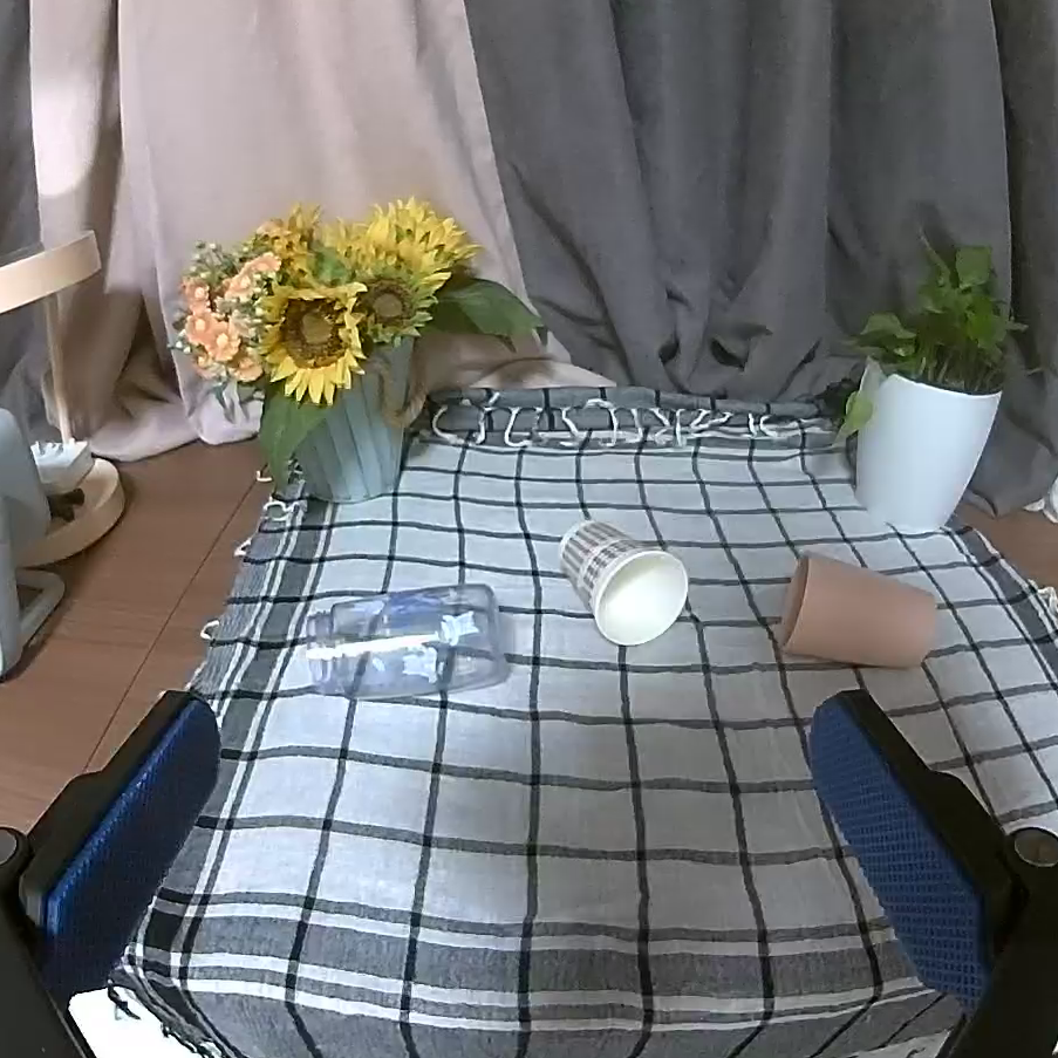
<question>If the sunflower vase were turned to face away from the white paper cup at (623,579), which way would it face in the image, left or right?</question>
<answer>left</answer>
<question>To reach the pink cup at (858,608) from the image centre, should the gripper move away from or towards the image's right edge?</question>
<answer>towards</answer>
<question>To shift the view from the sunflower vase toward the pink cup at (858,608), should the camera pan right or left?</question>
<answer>right</answer>
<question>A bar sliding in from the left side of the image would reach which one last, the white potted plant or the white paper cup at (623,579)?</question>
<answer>the white potted plant</answer>
